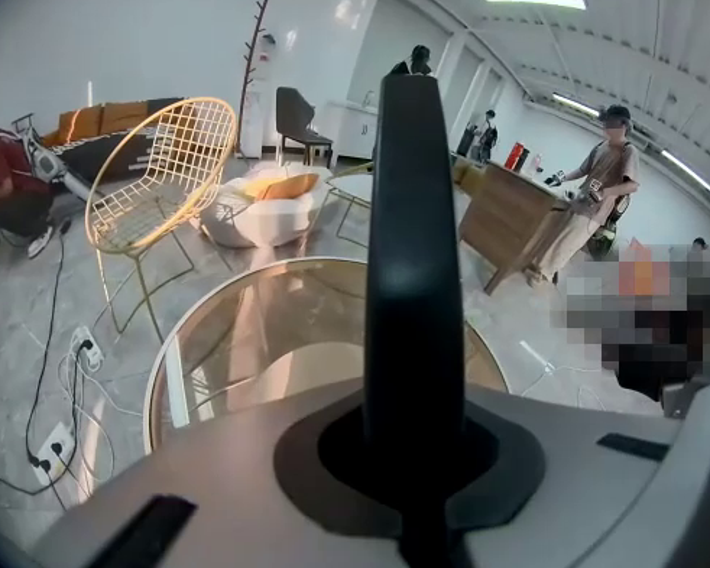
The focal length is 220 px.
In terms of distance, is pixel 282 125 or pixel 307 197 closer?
pixel 307 197

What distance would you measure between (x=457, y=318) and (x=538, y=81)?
5479mm

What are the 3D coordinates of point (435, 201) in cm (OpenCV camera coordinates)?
(2.8, -2.9, 7.0)

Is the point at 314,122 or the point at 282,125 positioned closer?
the point at 282,125

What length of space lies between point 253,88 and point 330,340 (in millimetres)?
2608

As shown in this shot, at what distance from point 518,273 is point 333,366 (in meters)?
1.801

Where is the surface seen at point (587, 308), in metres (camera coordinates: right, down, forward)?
(2.274, 0.312, 1.433)

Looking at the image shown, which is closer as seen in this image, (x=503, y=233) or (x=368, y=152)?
(x=503, y=233)

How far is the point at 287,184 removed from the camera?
41.38 inches

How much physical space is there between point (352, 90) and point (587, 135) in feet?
16.237

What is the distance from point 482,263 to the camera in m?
1.556

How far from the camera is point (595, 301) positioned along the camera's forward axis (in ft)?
5.111

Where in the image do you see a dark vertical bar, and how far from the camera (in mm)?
(411, 226), 73 mm

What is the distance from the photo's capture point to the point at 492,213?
3.609 feet

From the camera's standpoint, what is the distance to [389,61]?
213.0 cm

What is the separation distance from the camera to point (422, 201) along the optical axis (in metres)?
0.071

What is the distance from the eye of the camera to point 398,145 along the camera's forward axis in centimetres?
7.3

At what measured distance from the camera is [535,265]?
1589mm
